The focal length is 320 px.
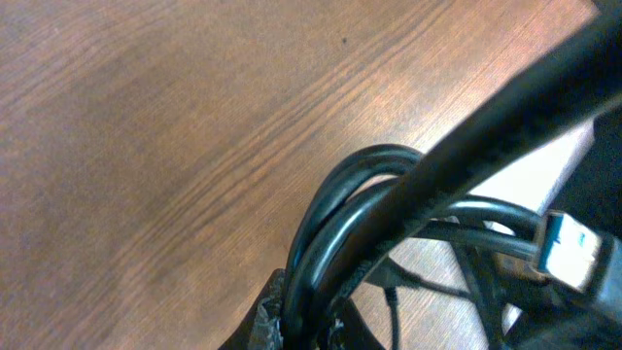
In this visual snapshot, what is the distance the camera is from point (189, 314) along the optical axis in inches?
9.22

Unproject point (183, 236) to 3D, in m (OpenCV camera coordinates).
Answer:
(-0.100, 0.047, 0.246)

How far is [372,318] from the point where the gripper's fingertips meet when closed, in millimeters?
187

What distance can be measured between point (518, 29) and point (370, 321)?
1.154 ft

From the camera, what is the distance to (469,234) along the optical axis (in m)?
0.095

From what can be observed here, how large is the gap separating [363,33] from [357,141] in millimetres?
115

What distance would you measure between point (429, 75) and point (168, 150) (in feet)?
0.841

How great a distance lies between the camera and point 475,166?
1.83 inches

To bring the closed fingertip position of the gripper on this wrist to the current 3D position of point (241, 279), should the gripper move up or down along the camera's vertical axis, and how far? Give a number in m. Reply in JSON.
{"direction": "down", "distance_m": 0.047}

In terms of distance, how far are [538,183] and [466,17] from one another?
19.2 centimetres

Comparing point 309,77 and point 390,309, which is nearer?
point 390,309

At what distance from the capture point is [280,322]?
6.5 cm

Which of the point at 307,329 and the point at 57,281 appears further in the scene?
the point at 57,281

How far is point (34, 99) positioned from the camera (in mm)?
249

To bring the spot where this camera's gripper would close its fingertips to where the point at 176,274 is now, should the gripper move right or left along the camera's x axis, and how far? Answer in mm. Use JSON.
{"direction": "left", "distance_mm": 102}

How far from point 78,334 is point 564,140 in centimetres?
46.9

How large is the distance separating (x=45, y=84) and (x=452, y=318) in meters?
0.389

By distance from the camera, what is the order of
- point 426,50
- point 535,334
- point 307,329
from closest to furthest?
1. point 307,329
2. point 535,334
3. point 426,50

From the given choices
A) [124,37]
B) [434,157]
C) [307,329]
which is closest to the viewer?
[434,157]

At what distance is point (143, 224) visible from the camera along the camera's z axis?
0.243 meters

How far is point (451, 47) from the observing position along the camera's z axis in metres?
0.330

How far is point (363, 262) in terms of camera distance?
0.210 feet

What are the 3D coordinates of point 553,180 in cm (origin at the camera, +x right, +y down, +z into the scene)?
(24.3, 0.4, 31.5)

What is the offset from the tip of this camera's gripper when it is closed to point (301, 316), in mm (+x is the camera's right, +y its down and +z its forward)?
(-1, -1, -22)

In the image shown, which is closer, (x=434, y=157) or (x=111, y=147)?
(x=434, y=157)

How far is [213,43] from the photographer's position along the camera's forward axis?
0.938 feet

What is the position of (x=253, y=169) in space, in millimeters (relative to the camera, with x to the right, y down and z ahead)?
(-50, -5, 266)
